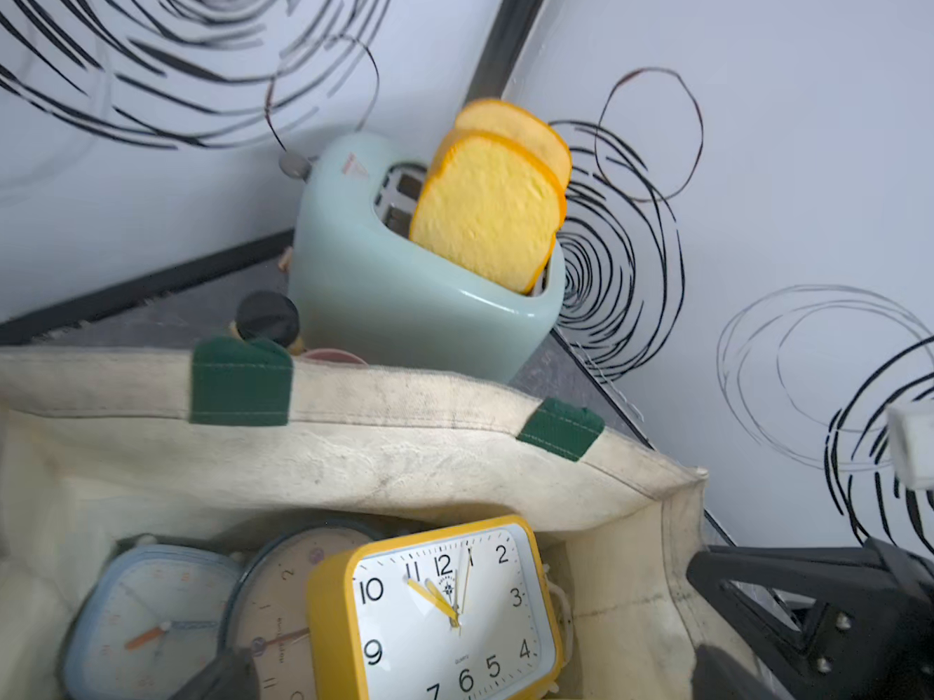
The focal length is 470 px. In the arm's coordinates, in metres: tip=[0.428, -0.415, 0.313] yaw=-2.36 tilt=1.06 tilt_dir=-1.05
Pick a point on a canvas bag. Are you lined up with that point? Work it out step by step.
Canvas bag: at (104, 443)
Going straight down, the gripper lands at: (331, 683)
Gap right in the picture ≈ -0.112 m
Gap up in the picture ≈ 0.080 m
Picture right, in the arm's axes = (cos(yaw), sin(yaw)) = (cos(-2.36), sin(-2.36)) = (-0.710, -0.704)
Picture up, in the arm's axes = (-sin(yaw), cos(yaw)) = (0.704, -0.710)
Move = gap right · picture right + gap up · picture up = -0.112 · (-0.710, -0.704) + 0.080 · (0.704, -0.710) = (0.136, 0.022) m
Target = tip + move = (0.428, -0.415) + (0.136, 0.022) = (0.564, -0.393) m
Length of the move = √(0.136² + 0.022²) = 0.138 m
Lined up (within 0.02 m)? 0.138 ≥ 0.02, so no
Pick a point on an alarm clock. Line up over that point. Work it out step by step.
Alarm clock: at (431, 615)
Going straight down, the gripper lands at: (331, 683)
Gap right in the picture ≈ 0.048 m
Gap up in the picture ≈ 0.030 m
Picture right, in the arm's axes = (cos(yaw), sin(yaw)) = (cos(-2.36), sin(-2.36)) = (-0.710, -0.704)
Picture up, in the arm's axes = (-sin(yaw), cos(yaw)) = (0.704, -0.710)
Move = gap right · picture right + gap up · picture up = 0.048 · (-0.710, -0.704) + 0.030 · (0.704, -0.710) = (-0.013, -0.055) m
Target = tip + move = (0.428, -0.415) + (-0.013, -0.055) = (0.415, -0.470) m
Length of the move = √((-0.013)² + (-0.055)²) = 0.057 m
Lined up before moving (within 0.02 m)? 0.057 ≥ 0.02, so no
